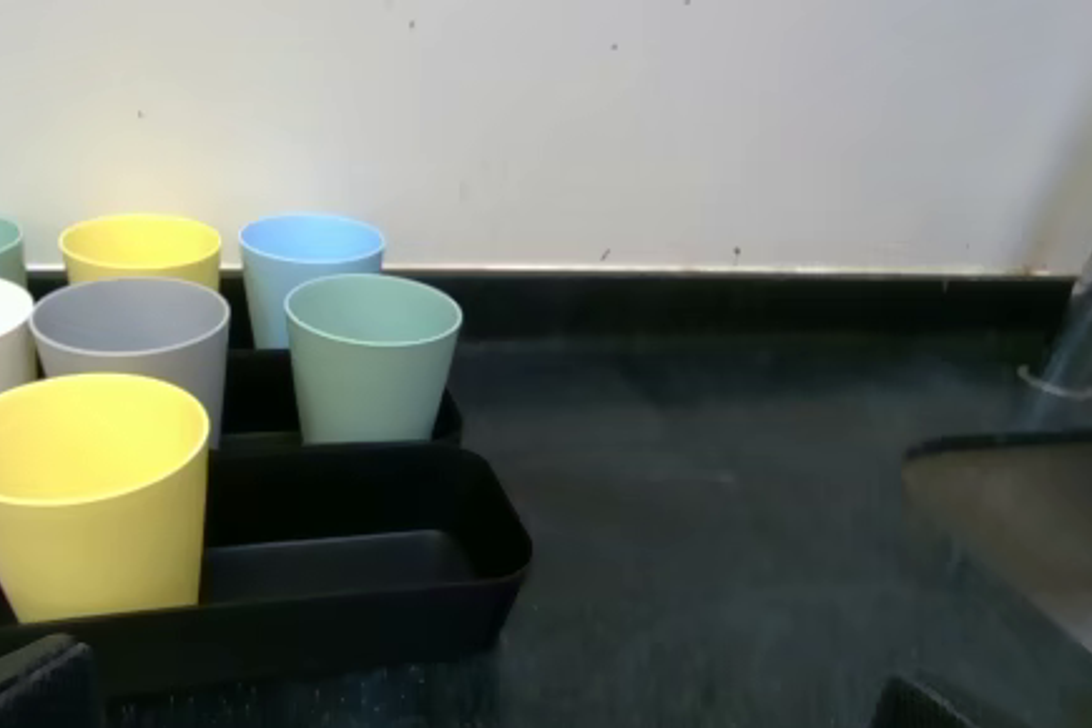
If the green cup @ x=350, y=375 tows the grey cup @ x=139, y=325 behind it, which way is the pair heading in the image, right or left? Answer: right
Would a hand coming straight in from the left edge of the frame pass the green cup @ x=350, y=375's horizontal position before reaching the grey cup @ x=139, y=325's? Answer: no
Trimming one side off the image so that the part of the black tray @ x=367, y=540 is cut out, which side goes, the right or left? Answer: left
